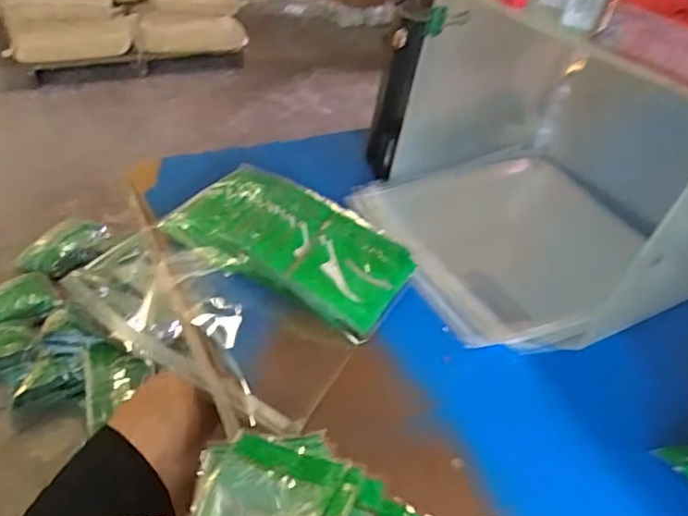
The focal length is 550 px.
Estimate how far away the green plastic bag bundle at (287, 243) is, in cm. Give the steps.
Edges: (196, 194), (394, 301)
True size: about 27.3 cm
Size in pixels = sqrt((394 - 196)^2 + (301 - 194)^2) = 225 px
Distance from the camera = focal length * true size / size in pixels = 550 * 27.3 / 225 = 66.7 cm
